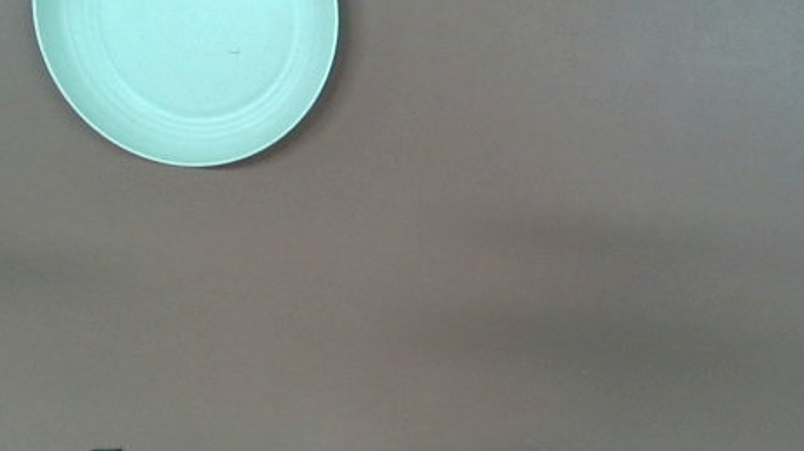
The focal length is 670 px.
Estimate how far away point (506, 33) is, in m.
0.53
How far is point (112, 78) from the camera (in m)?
0.53
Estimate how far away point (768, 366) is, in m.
0.60
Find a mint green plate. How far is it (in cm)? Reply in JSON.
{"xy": [186, 4], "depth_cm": 51.6}
